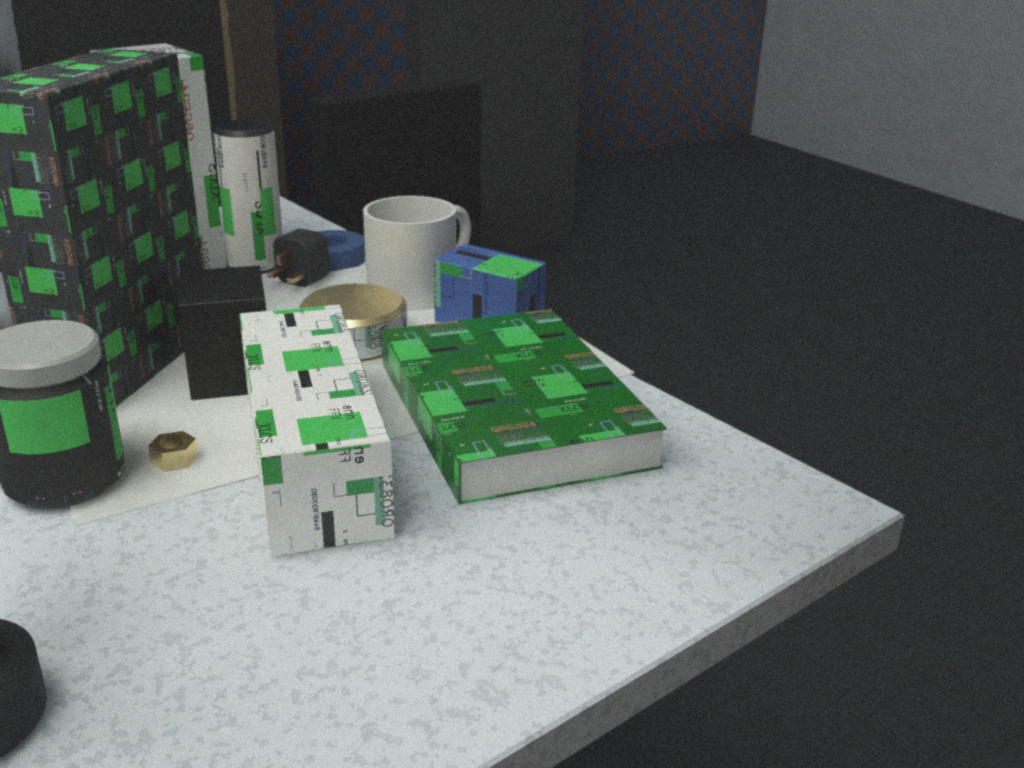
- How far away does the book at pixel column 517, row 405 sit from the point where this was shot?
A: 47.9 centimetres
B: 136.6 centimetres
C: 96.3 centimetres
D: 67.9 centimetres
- D
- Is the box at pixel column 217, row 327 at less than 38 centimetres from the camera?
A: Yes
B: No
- B
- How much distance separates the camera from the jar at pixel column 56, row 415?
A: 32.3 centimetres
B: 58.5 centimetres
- B
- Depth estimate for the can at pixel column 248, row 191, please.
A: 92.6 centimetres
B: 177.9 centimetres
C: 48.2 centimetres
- A
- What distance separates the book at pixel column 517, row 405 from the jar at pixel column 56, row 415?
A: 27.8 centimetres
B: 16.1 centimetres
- A
